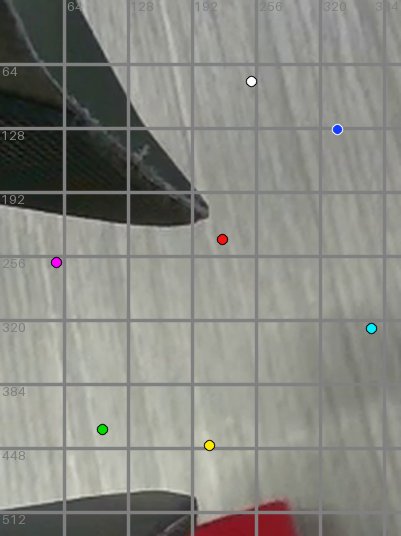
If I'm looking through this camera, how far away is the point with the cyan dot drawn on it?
~0.177 m.

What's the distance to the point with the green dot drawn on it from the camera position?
~0.200 m.

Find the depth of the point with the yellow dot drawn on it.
~0.186 m.

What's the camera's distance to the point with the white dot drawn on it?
~0.213 m.

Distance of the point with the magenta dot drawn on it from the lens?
~0.223 m.

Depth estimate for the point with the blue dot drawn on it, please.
~0.198 m.

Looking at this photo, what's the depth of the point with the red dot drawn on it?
~0.202 m.

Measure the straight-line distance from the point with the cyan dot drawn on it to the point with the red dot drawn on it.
~0.045 m.

